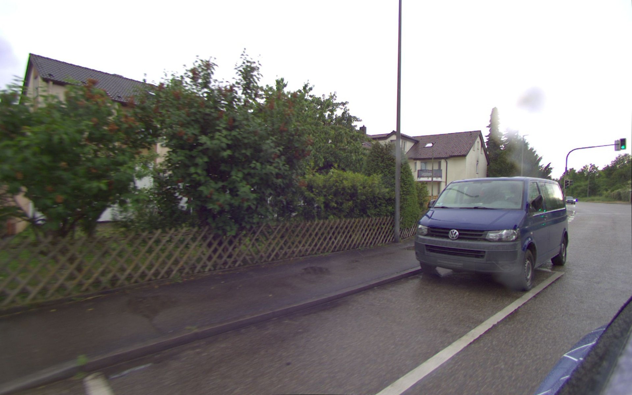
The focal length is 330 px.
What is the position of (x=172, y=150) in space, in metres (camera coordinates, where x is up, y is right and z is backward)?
(0.79, -2.66, -6.24)

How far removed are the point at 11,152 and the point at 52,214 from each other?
97 cm

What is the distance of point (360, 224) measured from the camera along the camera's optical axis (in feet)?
30.0

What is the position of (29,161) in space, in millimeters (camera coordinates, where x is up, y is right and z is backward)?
(375, -3423, -3959)

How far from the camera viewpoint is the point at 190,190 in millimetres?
5760

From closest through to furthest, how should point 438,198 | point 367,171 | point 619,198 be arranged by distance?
point 438,198
point 367,171
point 619,198

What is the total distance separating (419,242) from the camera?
605cm

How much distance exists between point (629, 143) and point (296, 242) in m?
35.1

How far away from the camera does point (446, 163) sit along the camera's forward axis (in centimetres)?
4000

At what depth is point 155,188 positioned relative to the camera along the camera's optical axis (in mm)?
5921

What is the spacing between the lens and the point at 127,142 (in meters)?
5.37

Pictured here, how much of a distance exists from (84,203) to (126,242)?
1.08 meters

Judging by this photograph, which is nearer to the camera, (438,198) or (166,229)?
(166,229)

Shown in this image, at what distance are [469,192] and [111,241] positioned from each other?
23.2 feet

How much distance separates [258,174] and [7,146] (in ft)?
11.3

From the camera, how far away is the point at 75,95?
4.84m

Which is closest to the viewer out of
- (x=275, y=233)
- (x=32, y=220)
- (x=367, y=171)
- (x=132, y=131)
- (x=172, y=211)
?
(x=32, y=220)

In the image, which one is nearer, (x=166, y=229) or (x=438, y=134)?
(x=166, y=229)

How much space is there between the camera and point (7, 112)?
4.31 m

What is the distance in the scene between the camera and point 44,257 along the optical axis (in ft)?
13.9

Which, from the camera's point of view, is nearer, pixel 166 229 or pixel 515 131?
pixel 166 229

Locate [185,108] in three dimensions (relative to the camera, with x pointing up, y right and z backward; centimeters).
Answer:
(136, -210, -543)

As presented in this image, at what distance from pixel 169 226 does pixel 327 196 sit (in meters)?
4.06
